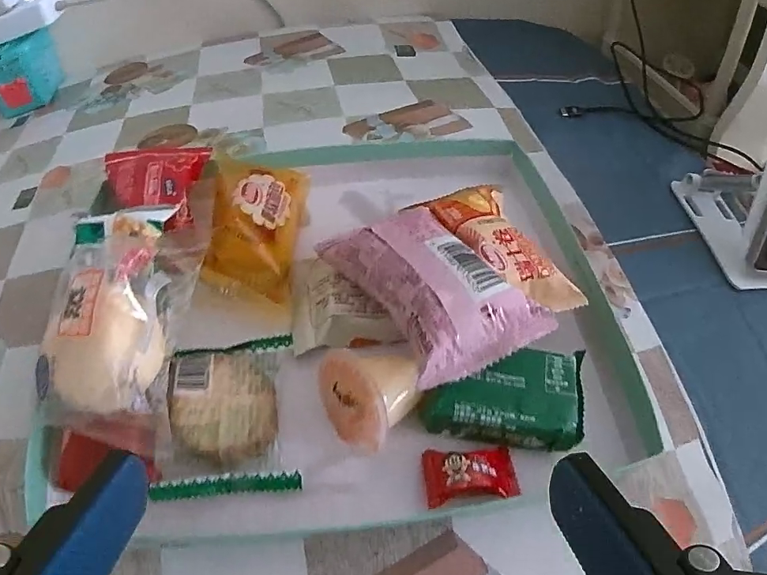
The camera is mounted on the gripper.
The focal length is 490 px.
In a swap of the orange pack at pixel (257,229) and the pink pack at pixel (430,291), is the orange pack at pixel (257,229)'s trip across the image toward the right or left? -> right
Hooking the round cake and towing it rightward across the picture would take it which way, away from the centre or toward the centre? -> toward the centre
Viewed upside down, would the pink pack at pixel (430,291) look higher in the photo than the round cake? -> no
If the robot exchanged the positions of the round cake and the pink pack at pixel (430,291), would the round cake appear on the left or right of the pink pack at pixel (430,291)? -> right
